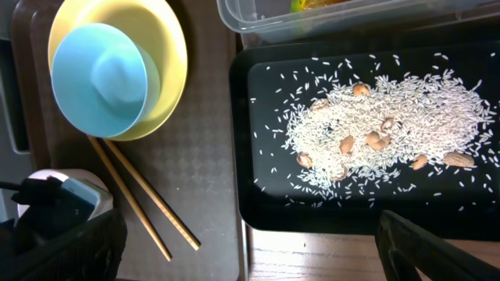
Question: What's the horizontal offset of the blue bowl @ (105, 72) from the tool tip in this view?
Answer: left 181 mm

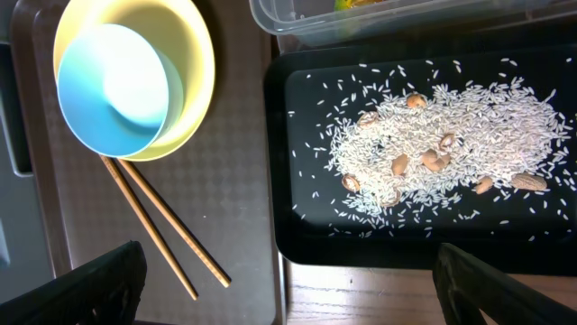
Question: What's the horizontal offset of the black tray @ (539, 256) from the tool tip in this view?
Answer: right 219 mm

